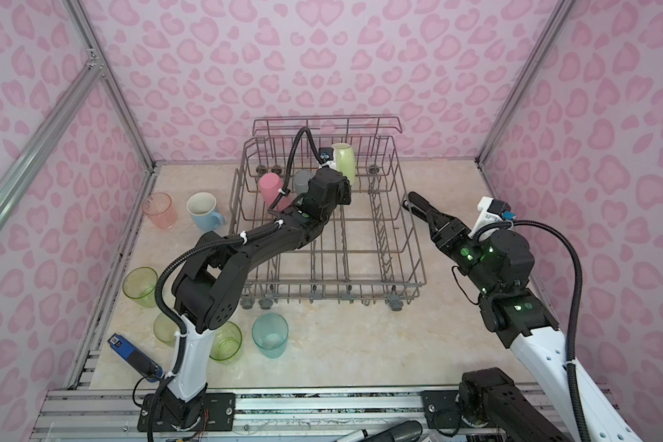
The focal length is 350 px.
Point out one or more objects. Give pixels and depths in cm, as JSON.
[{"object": "transparent pink cup", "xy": [164, 210], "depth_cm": 99.1}]
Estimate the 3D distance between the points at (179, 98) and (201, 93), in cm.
6.9
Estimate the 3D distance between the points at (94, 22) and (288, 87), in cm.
53.1
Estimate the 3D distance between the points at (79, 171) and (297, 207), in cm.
58.9
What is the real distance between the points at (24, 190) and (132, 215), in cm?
48.5
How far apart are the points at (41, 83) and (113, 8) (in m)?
0.263
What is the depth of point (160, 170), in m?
1.221
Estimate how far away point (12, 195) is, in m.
0.648
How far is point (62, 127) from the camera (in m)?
0.776
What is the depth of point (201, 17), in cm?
89.0
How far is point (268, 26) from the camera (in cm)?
91.6
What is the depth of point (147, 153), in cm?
121.2
